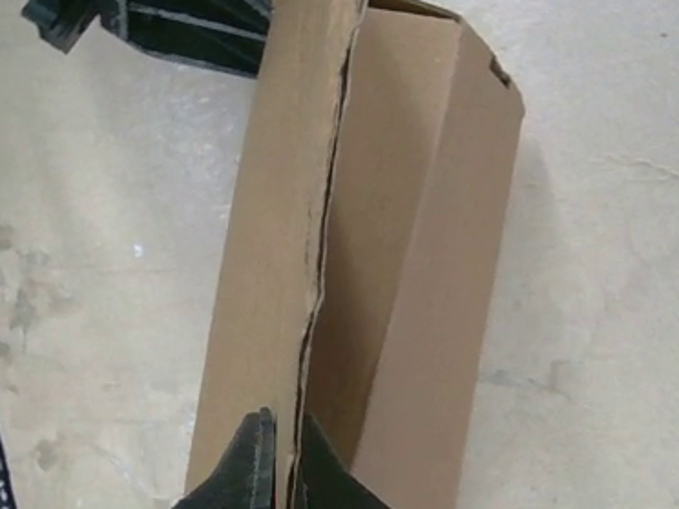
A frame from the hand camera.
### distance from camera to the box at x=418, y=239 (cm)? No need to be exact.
About 19 centimeters

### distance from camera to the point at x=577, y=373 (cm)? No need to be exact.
About 30 centimeters

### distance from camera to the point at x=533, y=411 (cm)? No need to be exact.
About 30 centimeters

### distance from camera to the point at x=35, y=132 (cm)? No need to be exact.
About 37 centimeters

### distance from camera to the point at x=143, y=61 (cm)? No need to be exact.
About 36 centimeters

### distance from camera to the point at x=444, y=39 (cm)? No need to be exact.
About 19 centimeters

